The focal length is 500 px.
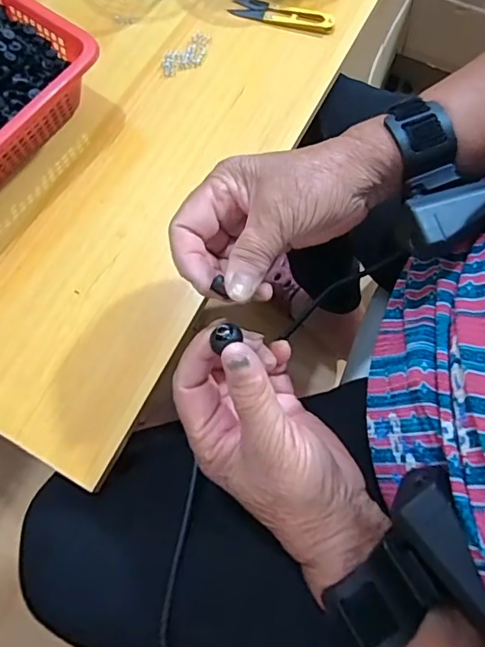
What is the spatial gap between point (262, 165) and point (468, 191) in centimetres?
12.4

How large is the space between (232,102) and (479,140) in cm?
23.6

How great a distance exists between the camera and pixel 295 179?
0.262m

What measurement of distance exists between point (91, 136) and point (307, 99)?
0.644ft

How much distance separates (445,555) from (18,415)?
0.924 feet

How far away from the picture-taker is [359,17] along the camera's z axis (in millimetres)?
417

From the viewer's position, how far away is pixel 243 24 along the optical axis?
0.426 m

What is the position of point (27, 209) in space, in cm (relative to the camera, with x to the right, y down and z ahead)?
(-17.5, -10.3, 41.2)

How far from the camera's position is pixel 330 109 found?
16.75 inches

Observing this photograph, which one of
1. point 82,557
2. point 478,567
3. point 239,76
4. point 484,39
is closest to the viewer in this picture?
point 478,567

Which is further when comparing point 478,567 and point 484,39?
point 484,39

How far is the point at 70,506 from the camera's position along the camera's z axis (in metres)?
0.395

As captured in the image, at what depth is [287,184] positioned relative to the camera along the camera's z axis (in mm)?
263

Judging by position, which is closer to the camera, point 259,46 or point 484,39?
point 259,46

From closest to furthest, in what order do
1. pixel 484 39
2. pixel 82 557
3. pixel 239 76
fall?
pixel 82 557
pixel 239 76
pixel 484 39

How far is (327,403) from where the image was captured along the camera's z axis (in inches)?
17.97

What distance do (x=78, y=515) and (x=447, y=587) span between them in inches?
9.39

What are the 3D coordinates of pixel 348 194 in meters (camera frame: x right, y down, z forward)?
(0.062, -0.079, 0.271)

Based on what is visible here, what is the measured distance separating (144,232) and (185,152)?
81 mm

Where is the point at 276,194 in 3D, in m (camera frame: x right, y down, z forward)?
(0.020, -0.076, 0.265)

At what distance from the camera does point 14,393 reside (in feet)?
1.268

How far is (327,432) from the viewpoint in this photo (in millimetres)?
331
